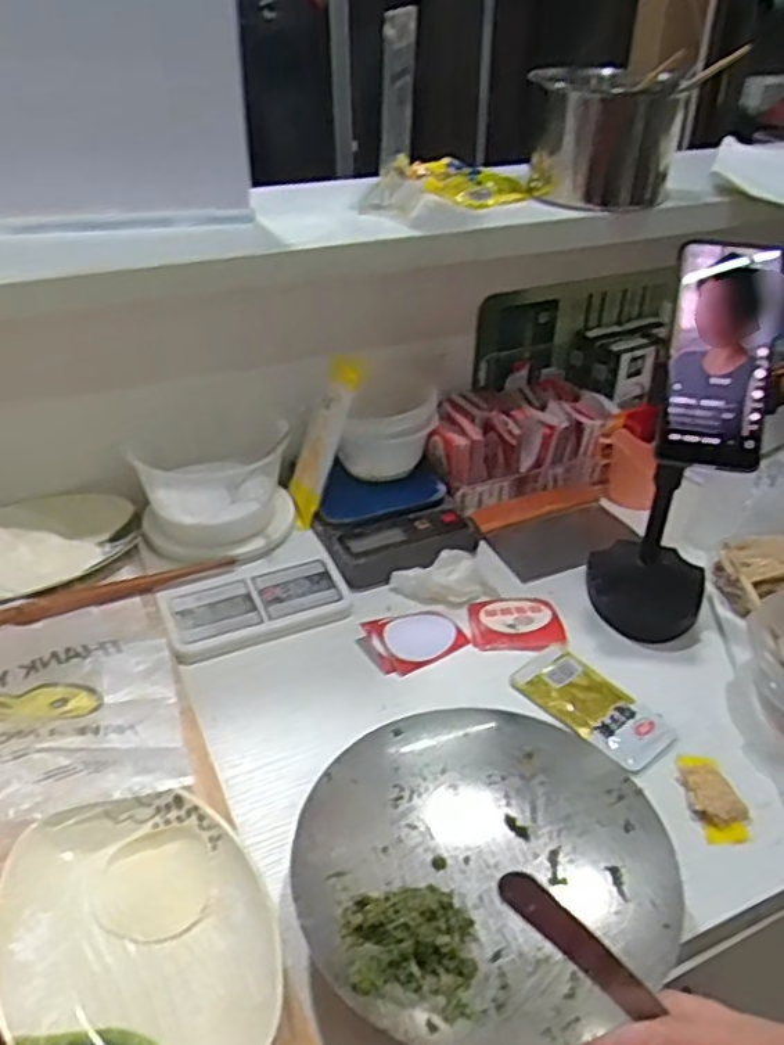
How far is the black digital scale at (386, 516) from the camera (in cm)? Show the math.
Endpoints: (312, 529), (475, 529)
Physical size ≈ 16.2 cm
Apparent size = 475 − 312 = 163 px
Focal length ≈ 820 px
Distance = focal length × physical size ÷ apparent size = 820 × 16.2 ÷ 163 = 81.5 cm
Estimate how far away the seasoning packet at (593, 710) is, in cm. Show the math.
Endpoints: (529, 661), (659, 756)
Physical size ≈ 12.6 cm
Apparent size = √((659 − 529)² + (756 − 661)²) = 161 px
Distance = focal length × physical size ÷ apparent size = 820 × 12.6 ÷ 161 = 64.2 cm
